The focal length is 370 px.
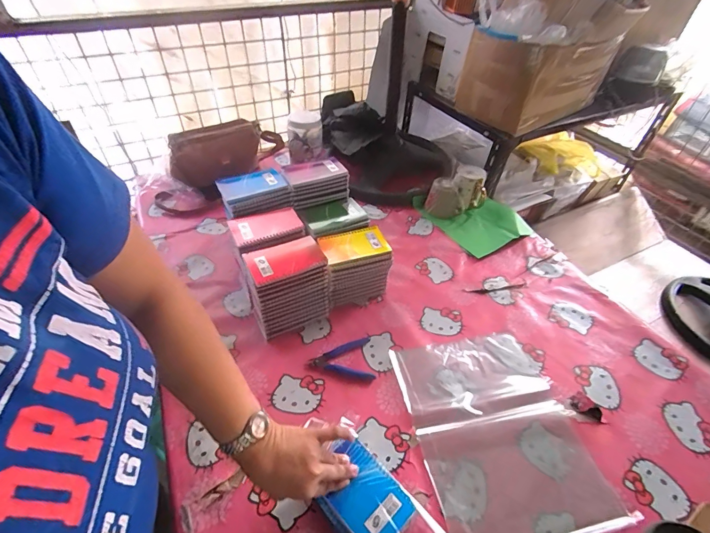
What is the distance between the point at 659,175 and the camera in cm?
143.1

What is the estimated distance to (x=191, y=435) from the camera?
1.868 feet

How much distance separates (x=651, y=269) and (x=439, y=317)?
1071 millimetres

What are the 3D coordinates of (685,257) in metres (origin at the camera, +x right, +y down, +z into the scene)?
(1.239, -0.034, 1.373)

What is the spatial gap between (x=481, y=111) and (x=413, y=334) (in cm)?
67.5

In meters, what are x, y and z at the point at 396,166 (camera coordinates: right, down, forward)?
(0.126, -0.302, 1.105)

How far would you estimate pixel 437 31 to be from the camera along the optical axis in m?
1.099

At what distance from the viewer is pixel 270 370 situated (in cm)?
65.0

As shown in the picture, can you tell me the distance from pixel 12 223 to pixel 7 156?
39mm

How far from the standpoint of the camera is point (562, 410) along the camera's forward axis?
60.9 cm

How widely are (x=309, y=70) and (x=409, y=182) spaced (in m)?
0.472

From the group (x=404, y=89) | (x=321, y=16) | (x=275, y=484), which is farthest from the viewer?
(x=404, y=89)

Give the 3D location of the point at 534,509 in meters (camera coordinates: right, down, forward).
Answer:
(0.249, 0.337, 0.508)

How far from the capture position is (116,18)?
85.1cm

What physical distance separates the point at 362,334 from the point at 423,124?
3.647 feet

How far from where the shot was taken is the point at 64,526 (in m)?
0.189

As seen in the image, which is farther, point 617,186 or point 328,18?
point 617,186

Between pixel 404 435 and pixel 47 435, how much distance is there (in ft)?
1.589

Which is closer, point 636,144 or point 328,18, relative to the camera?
point 328,18

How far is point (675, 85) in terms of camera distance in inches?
46.86

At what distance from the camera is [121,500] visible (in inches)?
9.02

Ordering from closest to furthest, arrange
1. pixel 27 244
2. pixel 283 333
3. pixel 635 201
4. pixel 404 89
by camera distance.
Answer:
pixel 27 244 → pixel 283 333 → pixel 404 89 → pixel 635 201

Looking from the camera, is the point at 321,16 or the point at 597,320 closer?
the point at 597,320
